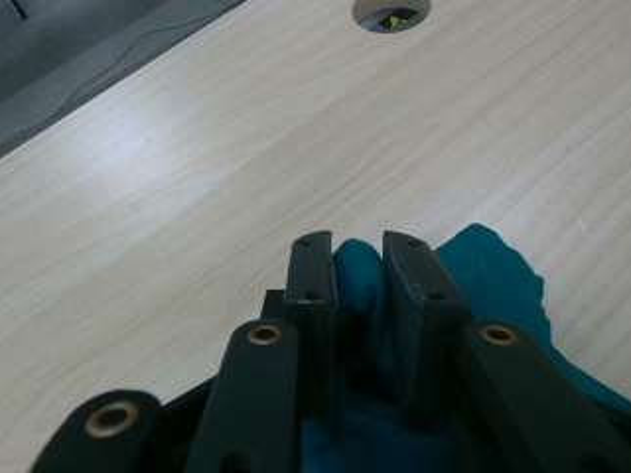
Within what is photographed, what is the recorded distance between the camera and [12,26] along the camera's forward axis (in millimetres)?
1619

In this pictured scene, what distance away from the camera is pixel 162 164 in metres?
0.24

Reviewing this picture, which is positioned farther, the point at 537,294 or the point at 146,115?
the point at 146,115

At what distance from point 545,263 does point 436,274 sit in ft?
0.39

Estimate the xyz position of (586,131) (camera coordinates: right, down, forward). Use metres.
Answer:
(0.133, -0.052, 0.206)

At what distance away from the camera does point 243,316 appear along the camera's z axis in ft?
0.63

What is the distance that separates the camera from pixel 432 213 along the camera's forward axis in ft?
0.65

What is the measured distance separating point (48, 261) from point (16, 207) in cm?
4.8

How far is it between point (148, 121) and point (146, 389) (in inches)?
6.24

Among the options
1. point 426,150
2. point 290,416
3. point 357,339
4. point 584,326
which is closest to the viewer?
point 290,416

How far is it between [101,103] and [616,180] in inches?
11.59

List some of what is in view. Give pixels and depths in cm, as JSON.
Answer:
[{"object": "cloth", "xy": [486, 270], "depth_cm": 16.4}]

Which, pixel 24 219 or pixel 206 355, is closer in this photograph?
pixel 206 355

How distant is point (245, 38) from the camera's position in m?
0.28

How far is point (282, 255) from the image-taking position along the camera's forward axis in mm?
203

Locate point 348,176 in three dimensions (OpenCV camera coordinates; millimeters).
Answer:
(17, -30, 217)

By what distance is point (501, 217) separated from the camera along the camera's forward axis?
192 millimetres

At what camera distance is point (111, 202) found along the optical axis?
23.6 cm
